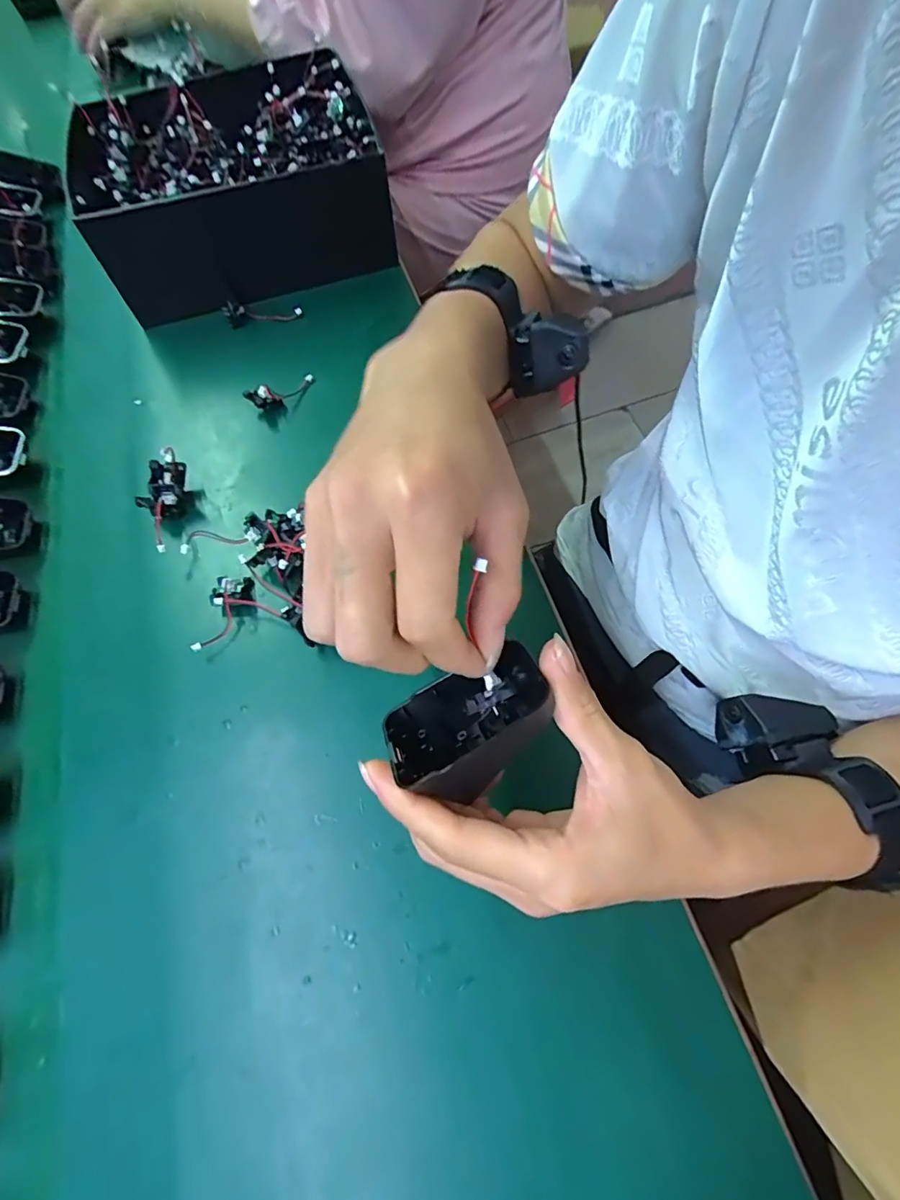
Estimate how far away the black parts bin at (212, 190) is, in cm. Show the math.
Opposite edges: (76, 226), (381, 154)
Physical span ≈ 27.0 cm
Span in pixels = √((381 − 76)² + (226 − 154)²) = 313 px
Focal length ≈ 520 px
Distance = focal length × physical span ÷ span in pixels = 520 × 27.0 ÷ 313 = 44.9 cm
